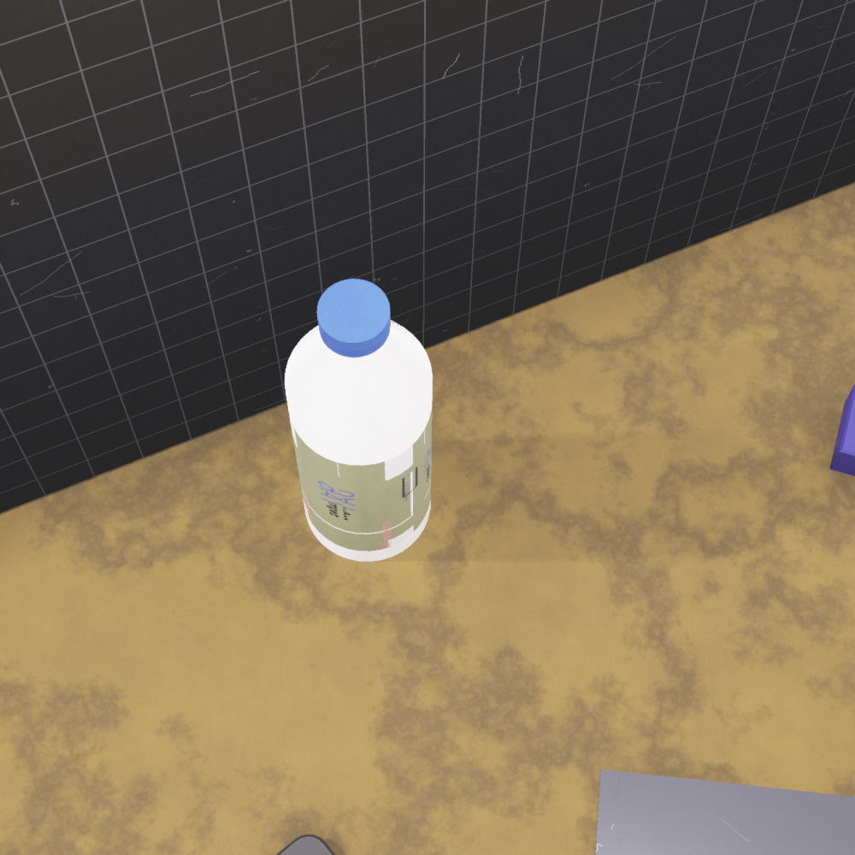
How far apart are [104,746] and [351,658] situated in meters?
0.128

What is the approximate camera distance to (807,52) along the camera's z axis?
104.2 centimetres

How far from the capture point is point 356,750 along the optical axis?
0.817 meters

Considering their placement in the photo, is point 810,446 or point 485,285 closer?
point 810,446

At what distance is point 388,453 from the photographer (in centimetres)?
74.3

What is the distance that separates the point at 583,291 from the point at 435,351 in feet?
0.296

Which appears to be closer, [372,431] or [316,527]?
[372,431]

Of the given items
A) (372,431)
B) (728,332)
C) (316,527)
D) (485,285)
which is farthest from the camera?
(485,285)

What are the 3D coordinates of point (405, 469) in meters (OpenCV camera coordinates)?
(-0.010, 0.019, 0.770)

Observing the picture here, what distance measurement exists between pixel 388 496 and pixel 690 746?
195 mm

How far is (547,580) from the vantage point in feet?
2.805

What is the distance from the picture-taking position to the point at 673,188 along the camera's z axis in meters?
1.124

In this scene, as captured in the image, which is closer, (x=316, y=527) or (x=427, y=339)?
(x=316, y=527)

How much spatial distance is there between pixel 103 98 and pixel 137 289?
0.175 metres

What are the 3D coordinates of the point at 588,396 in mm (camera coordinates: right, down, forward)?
(87, -17, 899)

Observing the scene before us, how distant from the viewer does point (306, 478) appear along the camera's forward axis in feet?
2.609

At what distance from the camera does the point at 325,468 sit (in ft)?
2.494

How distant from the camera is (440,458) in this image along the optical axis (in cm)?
88.3

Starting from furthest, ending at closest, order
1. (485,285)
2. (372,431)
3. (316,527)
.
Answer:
(485,285)
(316,527)
(372,431)

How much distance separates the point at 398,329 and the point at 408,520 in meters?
0.133

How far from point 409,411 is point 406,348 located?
28 millimetres

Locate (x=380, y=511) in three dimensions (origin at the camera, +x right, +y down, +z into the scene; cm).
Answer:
(-2.3, 4.0, 80.0)

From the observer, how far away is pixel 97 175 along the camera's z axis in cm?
84.9
